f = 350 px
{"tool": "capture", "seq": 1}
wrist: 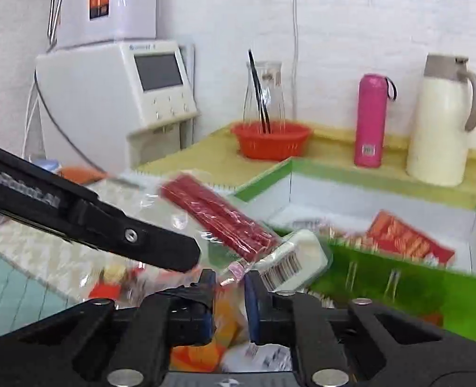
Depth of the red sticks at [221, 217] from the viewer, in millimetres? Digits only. 171
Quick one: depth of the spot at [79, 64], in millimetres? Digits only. 810
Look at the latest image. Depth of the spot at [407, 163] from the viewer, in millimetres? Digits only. 694
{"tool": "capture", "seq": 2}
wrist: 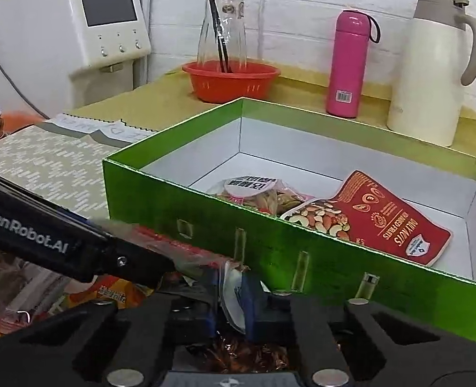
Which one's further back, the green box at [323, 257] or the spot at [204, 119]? spot at [204, 119]
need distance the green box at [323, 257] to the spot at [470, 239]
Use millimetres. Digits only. 204
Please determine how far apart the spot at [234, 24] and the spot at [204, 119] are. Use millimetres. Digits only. 359
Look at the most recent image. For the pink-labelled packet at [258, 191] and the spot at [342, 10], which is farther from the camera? spot at [342, 10]
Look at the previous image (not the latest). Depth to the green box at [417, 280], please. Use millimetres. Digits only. 245
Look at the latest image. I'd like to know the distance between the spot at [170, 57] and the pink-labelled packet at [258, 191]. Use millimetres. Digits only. 664
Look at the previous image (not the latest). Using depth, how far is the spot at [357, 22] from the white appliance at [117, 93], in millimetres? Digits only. 587
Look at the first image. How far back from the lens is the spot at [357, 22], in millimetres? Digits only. 705
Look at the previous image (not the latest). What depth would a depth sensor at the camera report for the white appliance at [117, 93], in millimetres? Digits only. 780
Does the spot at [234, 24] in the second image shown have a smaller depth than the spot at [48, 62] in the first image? yes
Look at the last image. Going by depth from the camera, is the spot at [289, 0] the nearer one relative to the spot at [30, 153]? no
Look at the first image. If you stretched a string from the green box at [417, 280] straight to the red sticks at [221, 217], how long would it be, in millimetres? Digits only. 177
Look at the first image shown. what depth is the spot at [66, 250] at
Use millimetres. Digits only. 391
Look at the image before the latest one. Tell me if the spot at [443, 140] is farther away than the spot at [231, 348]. yes
